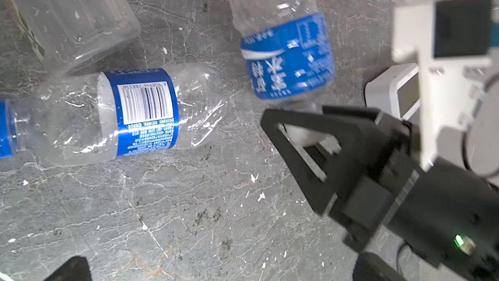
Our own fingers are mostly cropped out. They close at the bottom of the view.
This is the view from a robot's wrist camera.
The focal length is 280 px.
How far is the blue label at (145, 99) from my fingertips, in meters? 0.117 meters
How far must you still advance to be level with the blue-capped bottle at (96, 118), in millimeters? 88 millimeters
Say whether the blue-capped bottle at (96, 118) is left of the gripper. yes
